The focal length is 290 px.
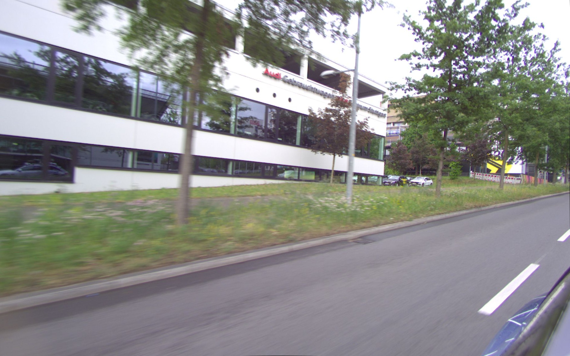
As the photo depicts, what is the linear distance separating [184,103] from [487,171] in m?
59.4

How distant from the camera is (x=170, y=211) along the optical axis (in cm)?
653

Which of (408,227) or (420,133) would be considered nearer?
(408,227)

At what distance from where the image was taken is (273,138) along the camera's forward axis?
25.3m

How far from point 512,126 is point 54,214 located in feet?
84.8

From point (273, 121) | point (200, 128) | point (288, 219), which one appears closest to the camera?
point (288, 219)

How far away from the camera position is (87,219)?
5.20 metres

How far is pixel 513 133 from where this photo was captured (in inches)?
804

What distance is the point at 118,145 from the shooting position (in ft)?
48.4

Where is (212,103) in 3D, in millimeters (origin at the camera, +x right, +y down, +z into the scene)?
(-1300, -1287, 5534)

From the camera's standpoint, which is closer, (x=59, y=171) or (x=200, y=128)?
(x=59, y=171)

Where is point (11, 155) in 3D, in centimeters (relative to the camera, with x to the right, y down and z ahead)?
(-2605, -181, 2849)

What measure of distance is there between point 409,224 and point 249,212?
4888 mm

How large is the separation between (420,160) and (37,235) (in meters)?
51.3

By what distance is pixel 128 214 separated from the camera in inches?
252

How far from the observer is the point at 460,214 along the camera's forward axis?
38.0ft

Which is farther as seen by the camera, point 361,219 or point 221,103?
point 361,219

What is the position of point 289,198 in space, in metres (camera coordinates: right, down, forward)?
(0.26, 0.75, 9.62)

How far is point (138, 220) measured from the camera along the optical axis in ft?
18.7

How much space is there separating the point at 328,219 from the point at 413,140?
5042cm

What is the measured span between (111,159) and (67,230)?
29431 millimetres

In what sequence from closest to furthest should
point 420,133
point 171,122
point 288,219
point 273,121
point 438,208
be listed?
1. point 288,219
2. point 438,208
3. point 171,122
4. point 273,121
5. point 420,133

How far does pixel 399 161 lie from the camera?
134 feet
